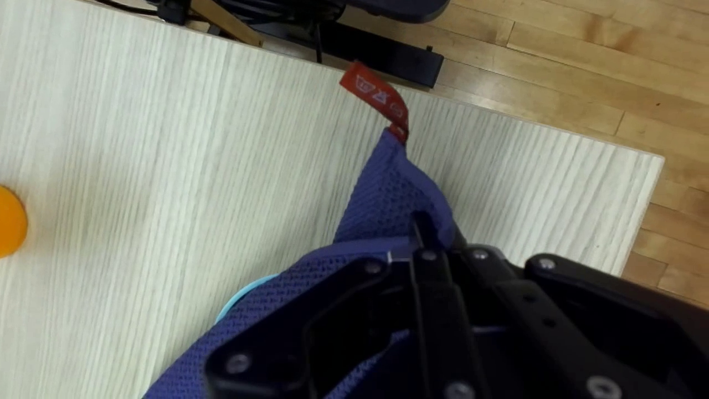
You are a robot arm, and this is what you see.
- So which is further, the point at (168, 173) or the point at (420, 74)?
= point at (420, 74)
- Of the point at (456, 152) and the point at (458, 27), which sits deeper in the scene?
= point at (458, 27)
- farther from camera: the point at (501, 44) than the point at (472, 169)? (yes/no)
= Yes.
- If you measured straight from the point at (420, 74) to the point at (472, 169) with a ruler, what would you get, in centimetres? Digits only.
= 70.8
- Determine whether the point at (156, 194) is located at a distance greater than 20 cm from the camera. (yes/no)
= Yes.
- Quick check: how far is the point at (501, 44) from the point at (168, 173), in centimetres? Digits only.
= 84.4
